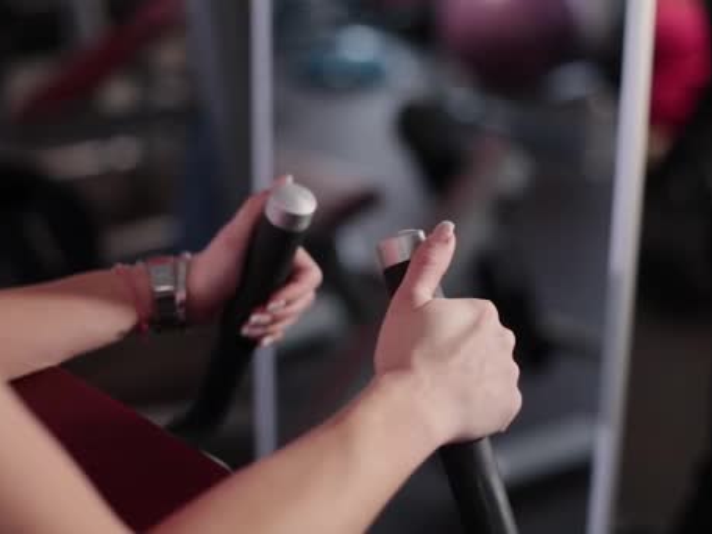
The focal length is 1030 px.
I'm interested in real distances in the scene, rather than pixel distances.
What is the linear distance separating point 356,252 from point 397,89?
1843mm

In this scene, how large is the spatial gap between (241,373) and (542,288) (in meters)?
1.91

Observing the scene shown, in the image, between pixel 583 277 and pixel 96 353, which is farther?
pixel 583 277

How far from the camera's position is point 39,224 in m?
1.88

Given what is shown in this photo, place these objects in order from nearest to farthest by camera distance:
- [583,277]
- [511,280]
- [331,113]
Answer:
1. [511,280]
2. [583,277]
3. [331,113]

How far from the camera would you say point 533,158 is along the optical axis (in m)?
2.79

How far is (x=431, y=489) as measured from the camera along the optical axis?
81.3 inches

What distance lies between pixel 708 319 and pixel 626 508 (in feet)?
3.42

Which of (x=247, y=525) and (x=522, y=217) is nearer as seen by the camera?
(x=247, y=525)

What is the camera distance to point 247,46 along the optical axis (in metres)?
1.76

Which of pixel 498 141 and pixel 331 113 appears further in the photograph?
pixel 331 113

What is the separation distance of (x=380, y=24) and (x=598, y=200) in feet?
4.50

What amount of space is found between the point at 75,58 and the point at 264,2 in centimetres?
151

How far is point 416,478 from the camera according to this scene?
6.82ft

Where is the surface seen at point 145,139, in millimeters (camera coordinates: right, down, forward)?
(-666, -404, 3267)

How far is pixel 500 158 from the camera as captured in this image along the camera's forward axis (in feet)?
7.75

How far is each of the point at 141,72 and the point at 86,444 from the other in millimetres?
2680

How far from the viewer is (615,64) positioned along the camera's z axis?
2.79 m

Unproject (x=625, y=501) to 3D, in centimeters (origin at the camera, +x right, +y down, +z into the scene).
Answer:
(58, 51, 223)

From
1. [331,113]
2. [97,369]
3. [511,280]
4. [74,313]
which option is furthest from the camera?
[331,113]

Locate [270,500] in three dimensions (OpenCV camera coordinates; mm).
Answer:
(-49, 135, 594)

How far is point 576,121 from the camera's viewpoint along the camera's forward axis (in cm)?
294

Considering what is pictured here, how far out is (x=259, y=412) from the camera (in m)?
1.73
